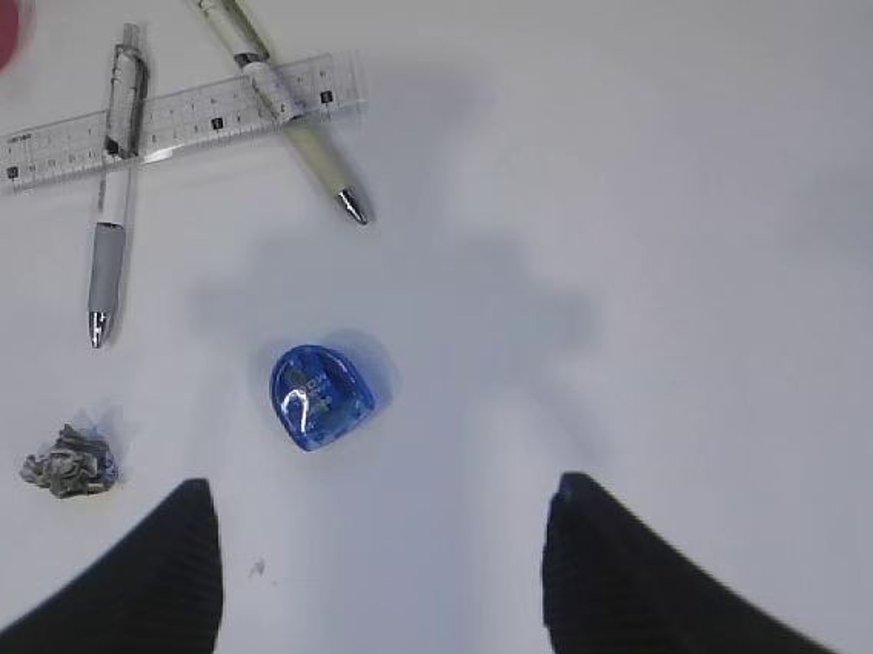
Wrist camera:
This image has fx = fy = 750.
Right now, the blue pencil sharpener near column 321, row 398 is 0.184 metres from the gripper tips.
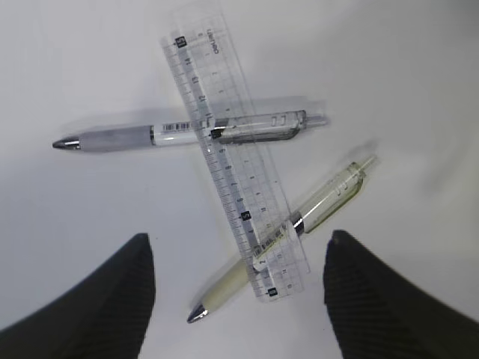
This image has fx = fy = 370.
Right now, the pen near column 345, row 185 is 0.107 metres from the gripper tips.
